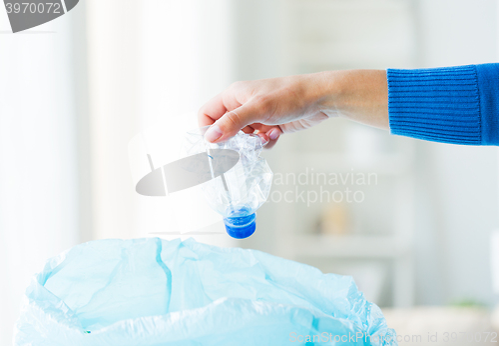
Tell me the width of the ribbed cuff in the real world. (Unit: inches) Just the number.
2.9
In this image, is the blue bottle cap narrower than 0.69 inches? Reply YES or NO.
NO
Width across the crushed plastic bottle, please. (Unit: inches) Just the number.
3.1
